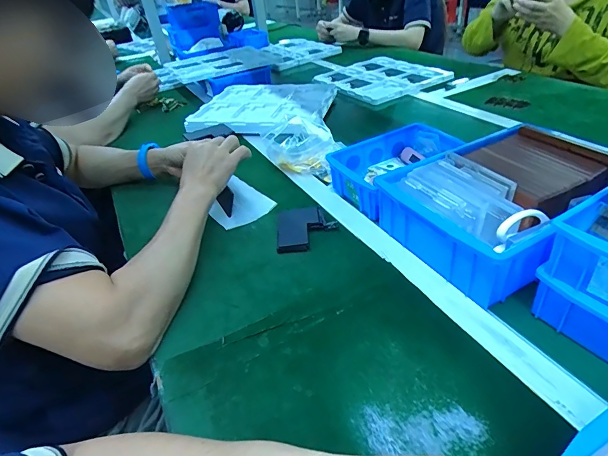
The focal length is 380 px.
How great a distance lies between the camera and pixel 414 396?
13.65 inches

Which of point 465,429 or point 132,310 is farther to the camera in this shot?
point 132,310

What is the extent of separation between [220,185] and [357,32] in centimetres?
135.8

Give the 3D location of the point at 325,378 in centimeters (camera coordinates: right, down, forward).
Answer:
(2.1, 14.7, 36.9)

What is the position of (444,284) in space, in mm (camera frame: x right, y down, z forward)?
(166, 67, 449)

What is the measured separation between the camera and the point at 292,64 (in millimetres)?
1428

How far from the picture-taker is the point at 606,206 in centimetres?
36.2

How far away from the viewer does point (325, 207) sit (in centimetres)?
60.3

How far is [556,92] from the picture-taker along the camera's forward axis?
2.973 ft

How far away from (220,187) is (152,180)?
0.806 feet

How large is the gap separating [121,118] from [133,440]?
3.282ft

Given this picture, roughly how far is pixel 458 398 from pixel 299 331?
167mm

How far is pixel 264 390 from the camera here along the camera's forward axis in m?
0.367

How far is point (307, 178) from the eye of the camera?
2.357ft

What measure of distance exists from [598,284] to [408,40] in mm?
1404

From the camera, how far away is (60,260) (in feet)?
1.185

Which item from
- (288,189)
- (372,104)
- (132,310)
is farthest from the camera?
(372,104)

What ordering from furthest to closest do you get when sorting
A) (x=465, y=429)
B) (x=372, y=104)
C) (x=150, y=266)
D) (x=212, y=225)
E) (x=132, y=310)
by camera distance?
(x=372, y=104)
(x=212, y=225)
(x=150, y=266)
(x=132, y=310)
(x=465, y=429)

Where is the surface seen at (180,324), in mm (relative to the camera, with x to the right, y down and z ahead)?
(-144, 113, 443)

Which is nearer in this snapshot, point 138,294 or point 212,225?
point 138,294

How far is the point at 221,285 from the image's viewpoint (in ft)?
1.613

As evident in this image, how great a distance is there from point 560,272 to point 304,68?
130.7 centimetres
